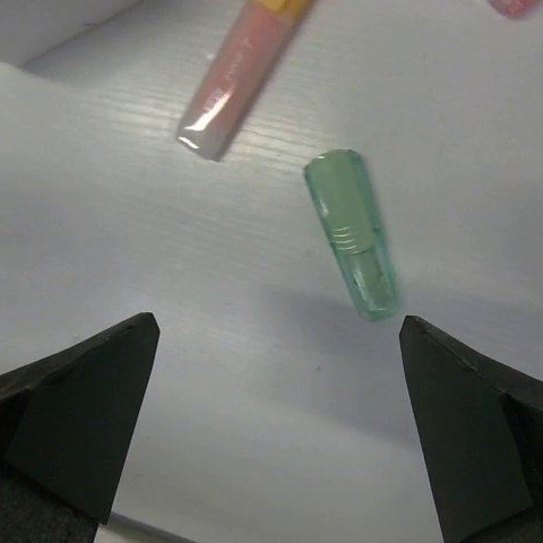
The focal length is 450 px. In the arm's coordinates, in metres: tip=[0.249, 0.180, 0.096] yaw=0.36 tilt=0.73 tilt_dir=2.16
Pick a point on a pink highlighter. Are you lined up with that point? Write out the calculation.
Pink highlighter: pixel (263, 31)
Going straight down, the gripper lands at: (316, 279)
Offset right in the picture ≈ -0.022 m
Offset up in the picture ≈ 0.116 m
Picture right, in the arm's axes = (cos(yaw), sin(yaw)) = (cos(0.36), sin(0.36)) = (0.936, 0.352)
Picture up, in the arm's axes = (-sin(yaw), cos(yaw)) = (-0.352, 0.936)
Move = offset right · picture right + offset up · picture up = -0.022 · (0.936, 0.352) + 0.116 · (-0.352, 0.936) = (-0.061, 0.101) m
Target = tip + move = (0.249, 0.180) + (-0.061, 0.101) = (0.188, 0.281) m
Distance to move = √((-0.061)² + 0.101²) = 0.118 m
Lined up (within 0.02 m)? 0.118 ≥ 0.02, so no
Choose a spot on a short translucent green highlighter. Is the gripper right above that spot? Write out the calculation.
Short translucent green highlighter: pixel (337, 180)
Going straight down, the gripper lands at: (316, 279)
Offset right in the picture ≈ 0.012 m
Offset up in the picture ≈ 0.050 m
Picture right, in the arm's axes = (cos(yaw), sin(yaw)) = (cos(0.36), sin(0.36)) = (0.936, 0.352)
Picture up, in the arm's axes = (-sin(yaw), cos(yaw)) = (-0.352, 0.936)
Move = offset right · picture right + offset up · picture up = 0.012 · (0.936, 0.352) + 0.050 · (-0.352, 0.936) = (-0.006, 0.051) m
Target = tip + move = (0.249, 0.180) + (-0.006, 0.051) = (0.243, 0.231) m
Distance to move = √((-0.006)² + 0.051²) = 0.051 m
Lined up (within 0.02 m)? 0.051 ≥ 0.02, so no
